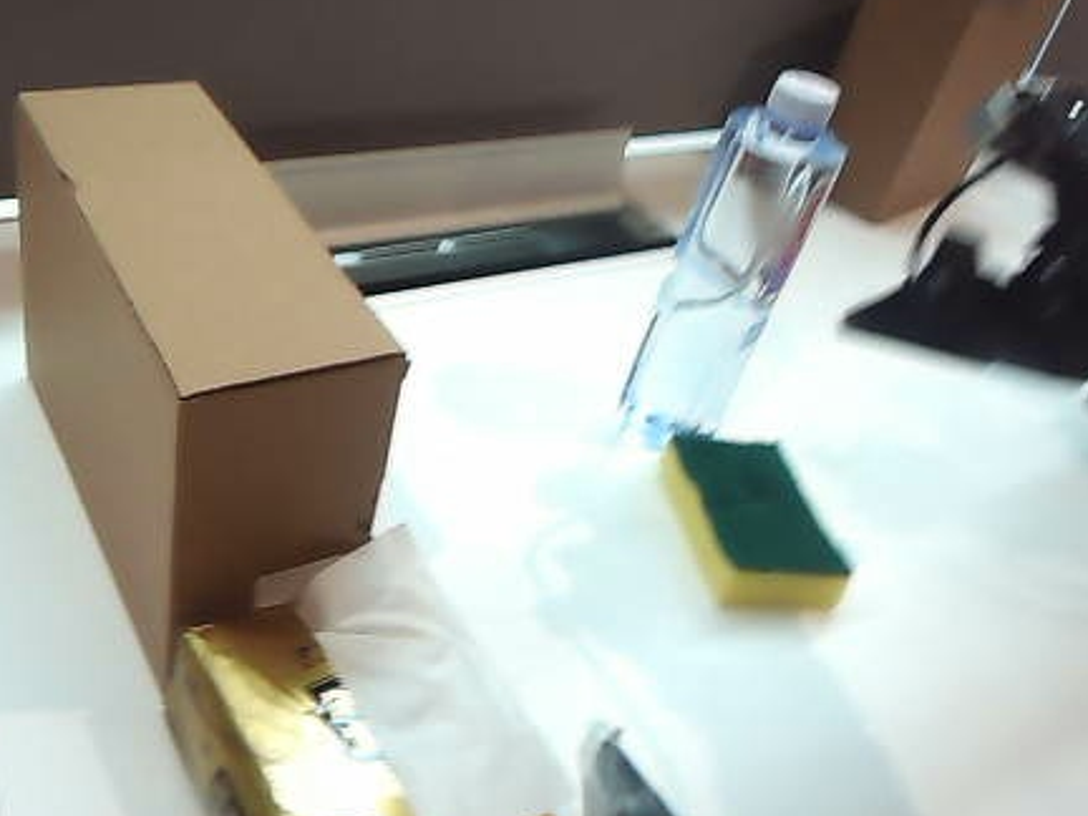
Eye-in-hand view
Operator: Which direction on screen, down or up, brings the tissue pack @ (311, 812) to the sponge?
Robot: up
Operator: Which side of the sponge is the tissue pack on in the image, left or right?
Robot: left
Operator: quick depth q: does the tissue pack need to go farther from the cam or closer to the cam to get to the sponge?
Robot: farther
